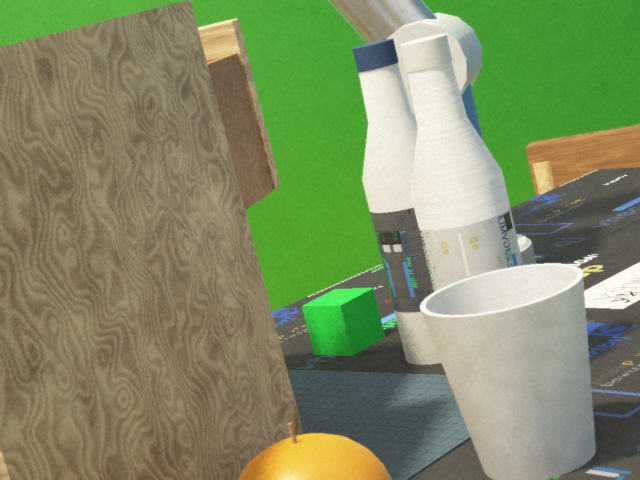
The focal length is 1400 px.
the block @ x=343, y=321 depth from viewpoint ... 107.8 cm
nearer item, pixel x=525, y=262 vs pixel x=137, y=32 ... pixel x=137, y=32
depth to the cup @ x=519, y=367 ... 73.3 cm
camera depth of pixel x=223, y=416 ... 74.7 cm
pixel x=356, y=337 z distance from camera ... 108.7 cm
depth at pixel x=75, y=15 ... 397.1 cm
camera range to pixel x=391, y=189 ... 98.5 cm
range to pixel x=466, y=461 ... 80.8 cm
